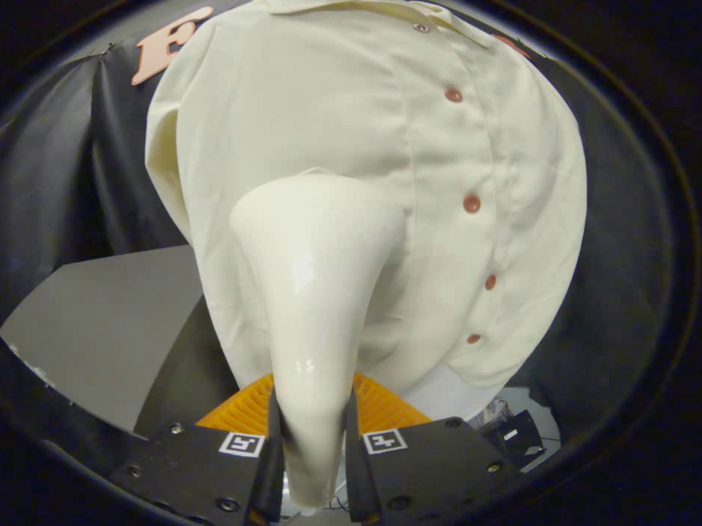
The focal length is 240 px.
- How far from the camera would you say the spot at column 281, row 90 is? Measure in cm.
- 12.6 centimeters.
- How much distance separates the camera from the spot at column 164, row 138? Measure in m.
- 0.125 meters.
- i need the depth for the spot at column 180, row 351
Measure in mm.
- 164 millimeters.
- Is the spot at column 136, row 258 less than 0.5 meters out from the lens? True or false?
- True.
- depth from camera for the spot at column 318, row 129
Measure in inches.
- 5.5 inches.
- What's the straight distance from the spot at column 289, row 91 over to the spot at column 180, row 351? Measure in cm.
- 26.0 centimeters.
